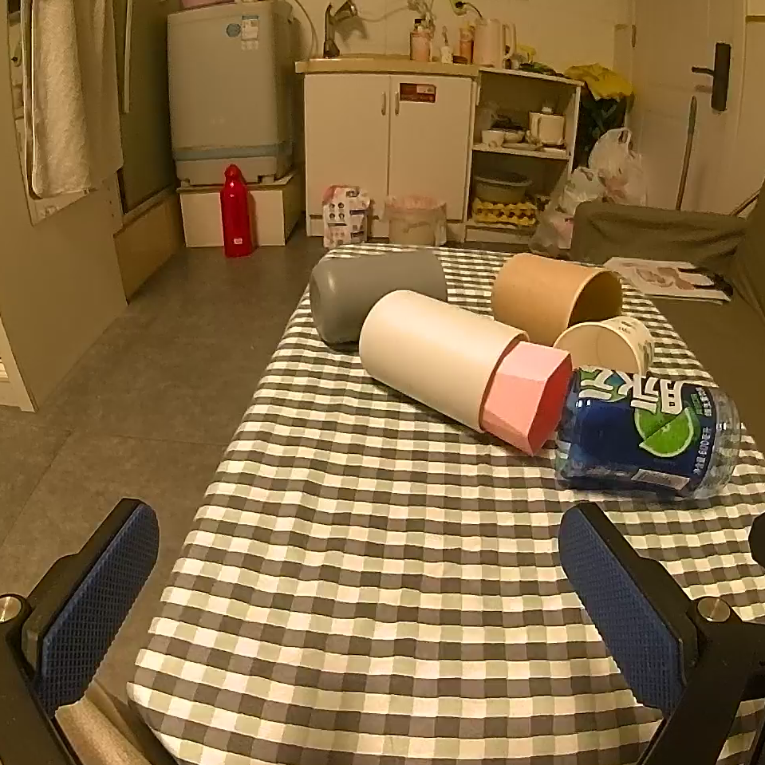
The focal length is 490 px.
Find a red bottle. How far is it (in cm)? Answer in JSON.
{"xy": [235, 199], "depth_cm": 183.3}
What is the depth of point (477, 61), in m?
1.788
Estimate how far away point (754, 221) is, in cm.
95.8
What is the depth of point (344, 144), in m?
1.895
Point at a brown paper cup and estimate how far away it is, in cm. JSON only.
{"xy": [541, 297], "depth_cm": 35.7}
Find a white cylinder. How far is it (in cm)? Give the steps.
Pixel: (430, 350)
Opposite edges: (411, 396), (456, 307)
Apparent size = sqrt((456 - 411)^2 + (396 - 307)^2) = 100 px
True size ≈ 6.5 cm
Depth = focal length * true size / apparent size = 490 * 6.5 / 100 = 31.9 cm
